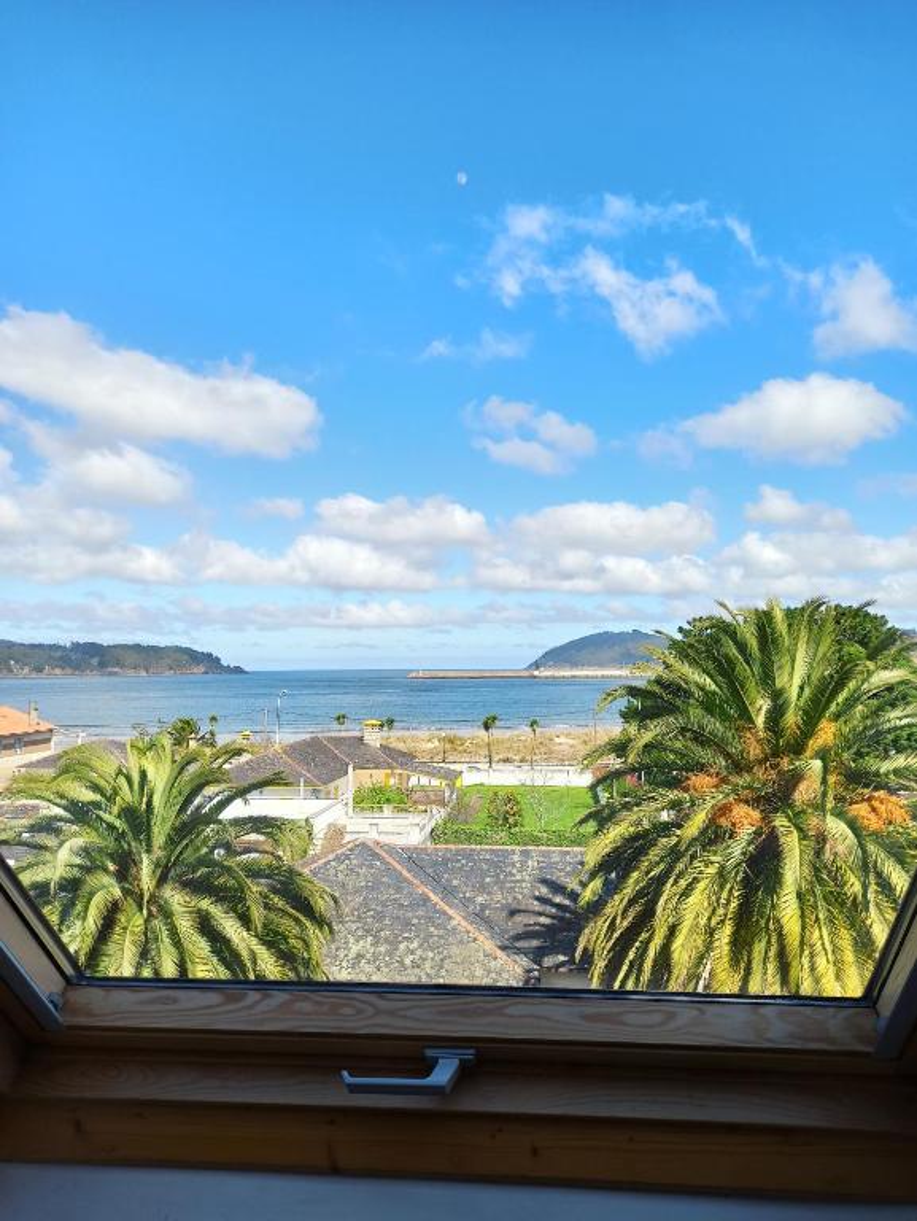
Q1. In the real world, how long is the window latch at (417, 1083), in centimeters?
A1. 12.0 centimeters

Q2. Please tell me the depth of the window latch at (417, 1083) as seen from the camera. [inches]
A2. 35.9 inches

